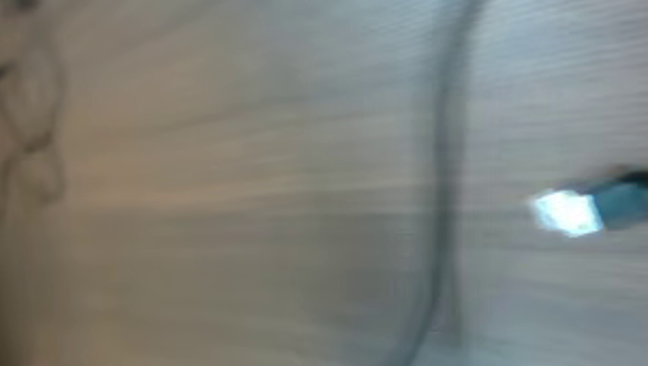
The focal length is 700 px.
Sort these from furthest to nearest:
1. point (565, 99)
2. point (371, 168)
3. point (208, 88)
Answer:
1. point (208, 88)
2. point (371, 168)
3. point (565, 99)

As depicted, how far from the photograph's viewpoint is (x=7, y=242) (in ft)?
2.33

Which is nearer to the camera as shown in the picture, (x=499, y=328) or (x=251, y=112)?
(x=499, y=328)

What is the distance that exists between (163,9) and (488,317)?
23.1 cm

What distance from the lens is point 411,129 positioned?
270 mm

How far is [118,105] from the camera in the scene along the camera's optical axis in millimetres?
439

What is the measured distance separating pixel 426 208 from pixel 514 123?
2.15 inches

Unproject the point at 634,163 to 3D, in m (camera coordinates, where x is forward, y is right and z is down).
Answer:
(0.212, 0.092, -0.006)

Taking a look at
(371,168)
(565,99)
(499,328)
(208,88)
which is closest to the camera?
(565,99)

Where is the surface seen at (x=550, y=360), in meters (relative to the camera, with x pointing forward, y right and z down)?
(0.253, 0.082, 0.064)

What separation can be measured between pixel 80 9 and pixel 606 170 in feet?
1.14

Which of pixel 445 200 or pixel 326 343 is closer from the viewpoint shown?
pixel 445 200

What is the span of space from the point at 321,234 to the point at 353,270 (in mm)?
24

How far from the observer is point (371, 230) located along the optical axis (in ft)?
0.99

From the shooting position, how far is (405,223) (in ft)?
0.94

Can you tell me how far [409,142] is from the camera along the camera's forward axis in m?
0.27

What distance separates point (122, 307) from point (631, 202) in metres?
0.41

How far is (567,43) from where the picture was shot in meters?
0.22

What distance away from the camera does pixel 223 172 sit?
374 mm

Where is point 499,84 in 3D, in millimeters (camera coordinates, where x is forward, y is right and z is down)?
(237, 58, -33)

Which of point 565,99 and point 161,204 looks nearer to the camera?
point 565,99

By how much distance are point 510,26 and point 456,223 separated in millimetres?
77

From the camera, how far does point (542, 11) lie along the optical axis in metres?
0.22
